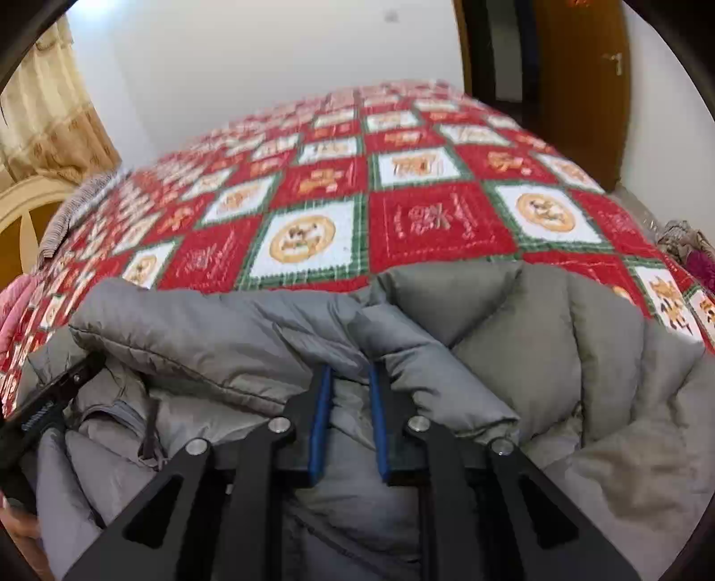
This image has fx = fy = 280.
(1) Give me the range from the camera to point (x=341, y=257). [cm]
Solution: I'd estimate 16.6 centimeters.
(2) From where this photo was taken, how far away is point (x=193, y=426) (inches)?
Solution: Roughly 4.1 inches.
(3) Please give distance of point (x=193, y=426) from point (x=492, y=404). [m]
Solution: The distance is about 0.126 meters.
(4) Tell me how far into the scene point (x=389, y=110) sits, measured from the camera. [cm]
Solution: Its depth is about 40.0 centimeters.
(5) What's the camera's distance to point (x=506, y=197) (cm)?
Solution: Roughly 17.6 centimeters.
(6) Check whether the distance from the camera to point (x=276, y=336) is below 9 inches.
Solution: Yep.
